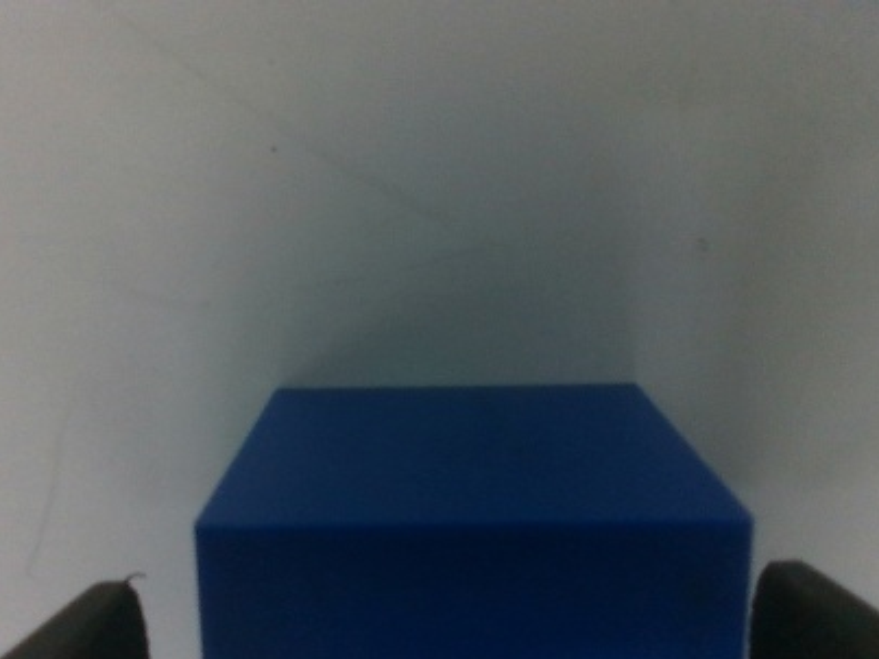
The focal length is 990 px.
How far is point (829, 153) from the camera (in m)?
0.137
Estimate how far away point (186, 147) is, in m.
0.135
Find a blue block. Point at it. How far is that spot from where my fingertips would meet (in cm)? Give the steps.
Where the fingertips would meet: pixel (448, 650), depth ≈ 11.9 cm
Blue block: pixel (476, 542), depth ≈ 9.7 cm
Ahead = object depth − fingertip depth = 9.7 − 11.9 = -2.2 cm
Right of the fingertips ≈ 0.2 cm
Down from the fingertips ≈ -1.6 cm
Total distance = √(ahead² + right² + down²) = √((-2.2)² + 0.2² + (-1.6)²) = 2.7 cm
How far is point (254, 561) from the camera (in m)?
0.097
